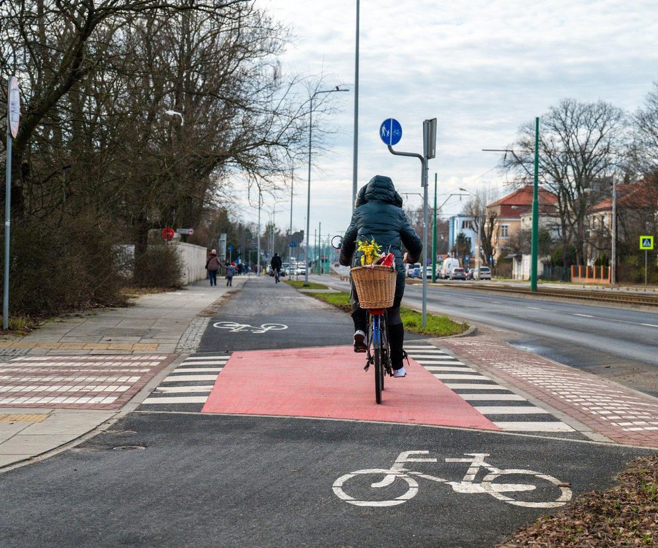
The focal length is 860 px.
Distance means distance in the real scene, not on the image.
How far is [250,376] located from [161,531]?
5892 millimetres

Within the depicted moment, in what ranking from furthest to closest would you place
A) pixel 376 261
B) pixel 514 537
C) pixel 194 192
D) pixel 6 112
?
pixel 194 192 > pixel 6 112 > pixel 376 261 > pixel 514 537

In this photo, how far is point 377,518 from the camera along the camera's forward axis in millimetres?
4262

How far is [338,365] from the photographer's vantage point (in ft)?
36.2

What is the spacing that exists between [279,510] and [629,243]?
6526cm

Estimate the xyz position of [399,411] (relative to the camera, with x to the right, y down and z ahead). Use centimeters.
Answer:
(63, 122, 762)

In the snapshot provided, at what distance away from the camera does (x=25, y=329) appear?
1391 centimetres

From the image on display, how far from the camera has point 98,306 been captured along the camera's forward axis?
1961 cm

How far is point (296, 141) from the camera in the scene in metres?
25.5

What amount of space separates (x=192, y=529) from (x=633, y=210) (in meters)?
62.3

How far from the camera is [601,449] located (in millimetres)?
6035

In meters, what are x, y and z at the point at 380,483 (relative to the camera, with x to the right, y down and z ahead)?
(0.30, 1.21, 4.97)

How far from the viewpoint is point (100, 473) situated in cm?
521

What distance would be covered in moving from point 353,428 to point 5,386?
4.17m

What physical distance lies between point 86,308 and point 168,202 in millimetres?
8757

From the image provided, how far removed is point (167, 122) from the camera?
949 inches

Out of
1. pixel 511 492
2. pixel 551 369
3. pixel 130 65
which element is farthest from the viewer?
pixel 130 65

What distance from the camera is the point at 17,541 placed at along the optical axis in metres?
3.89

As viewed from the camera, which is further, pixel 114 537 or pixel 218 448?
pixel 218 448

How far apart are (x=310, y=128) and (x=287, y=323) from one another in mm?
9261

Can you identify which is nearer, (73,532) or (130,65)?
(73,532)

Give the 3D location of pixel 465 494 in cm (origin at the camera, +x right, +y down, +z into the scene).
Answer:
(75, 121, 471)

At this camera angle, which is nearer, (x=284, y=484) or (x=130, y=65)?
(x=284, y=484)
